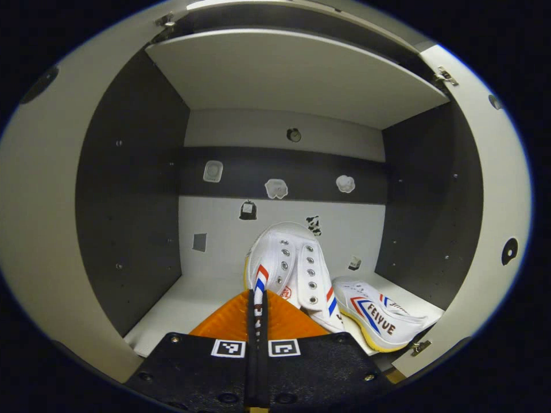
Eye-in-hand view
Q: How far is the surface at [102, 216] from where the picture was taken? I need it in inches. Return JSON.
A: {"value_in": 4.8}
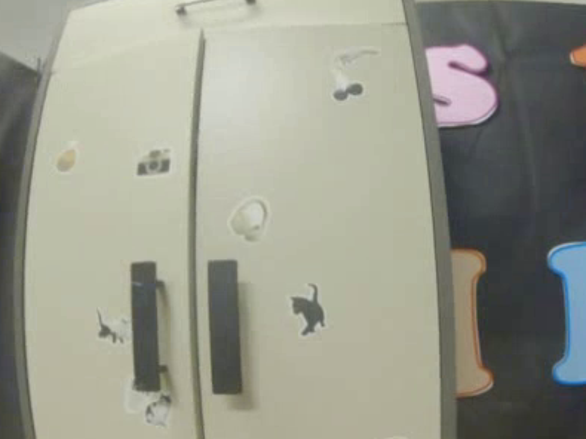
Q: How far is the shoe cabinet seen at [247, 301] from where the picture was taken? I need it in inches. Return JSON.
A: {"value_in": 19.7}
